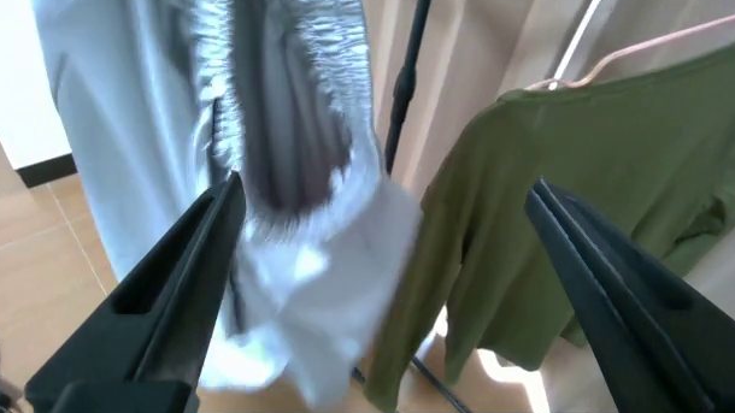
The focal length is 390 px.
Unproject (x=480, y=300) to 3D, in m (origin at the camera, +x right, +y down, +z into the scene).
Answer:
(0.164, 0.137, 0.573)

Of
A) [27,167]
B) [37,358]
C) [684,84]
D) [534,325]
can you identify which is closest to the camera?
[684,84]

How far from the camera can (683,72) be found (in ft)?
1.17

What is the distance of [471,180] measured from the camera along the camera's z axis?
44.1cm

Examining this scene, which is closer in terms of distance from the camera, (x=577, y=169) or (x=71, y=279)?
(x=577, y=169)

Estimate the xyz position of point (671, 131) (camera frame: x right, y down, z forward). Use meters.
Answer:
(0.298, -0.073, 0.388)

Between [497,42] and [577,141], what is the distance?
1.031 feet

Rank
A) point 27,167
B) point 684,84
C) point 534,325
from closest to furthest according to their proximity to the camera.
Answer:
point 684,84 < point 534,325 < point 27,167

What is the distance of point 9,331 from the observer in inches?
41.60

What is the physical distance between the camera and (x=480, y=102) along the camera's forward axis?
2.352ft

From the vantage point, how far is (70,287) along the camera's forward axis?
1161 mm

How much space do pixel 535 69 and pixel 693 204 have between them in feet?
0.99

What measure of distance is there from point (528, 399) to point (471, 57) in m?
0.86

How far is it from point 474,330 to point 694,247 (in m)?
0.30

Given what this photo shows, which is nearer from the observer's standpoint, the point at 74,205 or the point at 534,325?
the point at 534,325

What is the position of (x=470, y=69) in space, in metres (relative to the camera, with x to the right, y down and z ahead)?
(0.180, -0.240, 0.689)

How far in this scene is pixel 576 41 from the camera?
0.57 m

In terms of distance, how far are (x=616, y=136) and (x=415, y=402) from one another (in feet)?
2.71

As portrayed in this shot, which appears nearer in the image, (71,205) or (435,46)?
(435,46)

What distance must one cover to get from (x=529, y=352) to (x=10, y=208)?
1667 mm

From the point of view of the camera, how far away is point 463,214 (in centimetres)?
47.6

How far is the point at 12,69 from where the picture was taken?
1.28 meters

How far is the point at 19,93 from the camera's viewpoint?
1.32m
